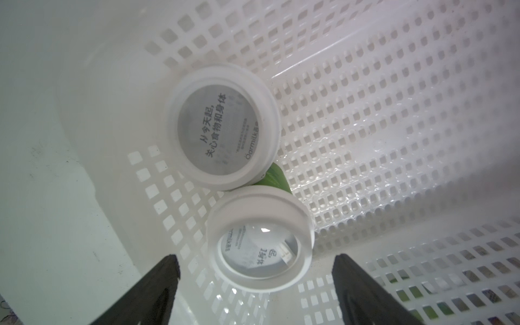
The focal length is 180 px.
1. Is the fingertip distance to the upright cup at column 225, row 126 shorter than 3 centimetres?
No
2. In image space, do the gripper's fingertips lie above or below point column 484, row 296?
Above
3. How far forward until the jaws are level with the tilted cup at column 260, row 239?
0.020 metres
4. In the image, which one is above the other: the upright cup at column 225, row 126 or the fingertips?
The upright cup at column 225, row 126
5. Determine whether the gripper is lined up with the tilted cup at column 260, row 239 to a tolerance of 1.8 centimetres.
Yes
